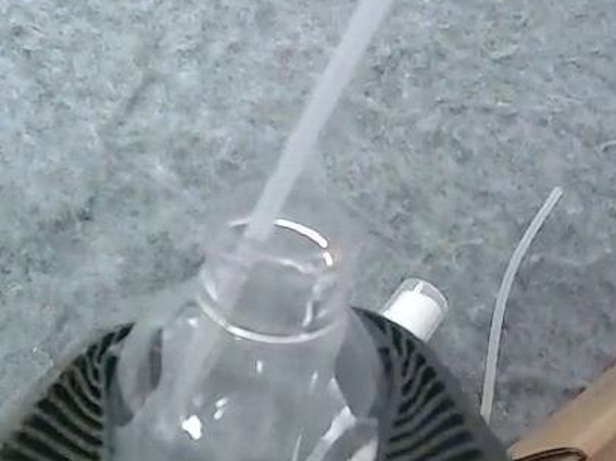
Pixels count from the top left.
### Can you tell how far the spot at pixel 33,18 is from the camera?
It's 0.252 m away.

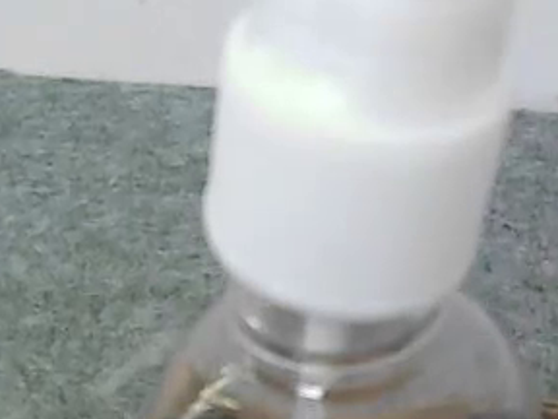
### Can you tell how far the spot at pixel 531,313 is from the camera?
It's 0.299 m away.

